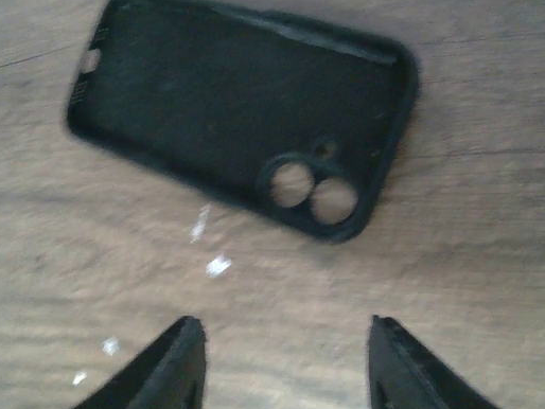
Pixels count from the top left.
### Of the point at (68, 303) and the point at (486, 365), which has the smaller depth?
The point at (486, 365)

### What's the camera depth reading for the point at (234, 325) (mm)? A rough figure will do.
163 mm

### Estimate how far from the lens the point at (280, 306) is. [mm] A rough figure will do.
157 mm

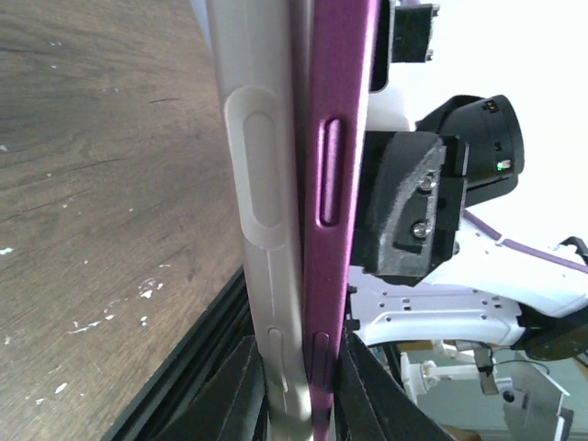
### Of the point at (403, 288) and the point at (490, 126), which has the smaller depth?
The point at (490, 126)

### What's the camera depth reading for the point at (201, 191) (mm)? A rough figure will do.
491 mm

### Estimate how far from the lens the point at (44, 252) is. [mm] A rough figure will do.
272 mm

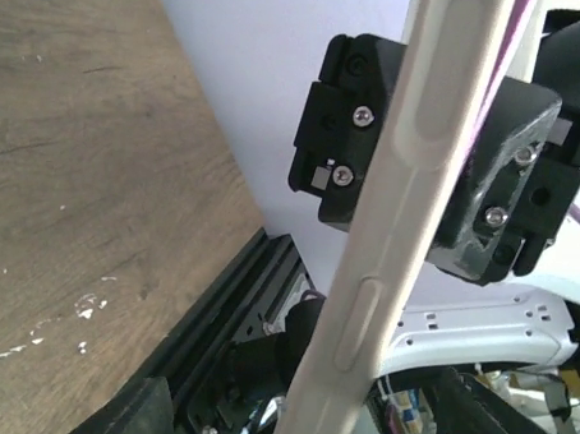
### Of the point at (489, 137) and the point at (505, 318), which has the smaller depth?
The point at (489, 137)

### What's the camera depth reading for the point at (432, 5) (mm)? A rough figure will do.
62 mm

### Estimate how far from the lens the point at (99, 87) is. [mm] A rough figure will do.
493 mm

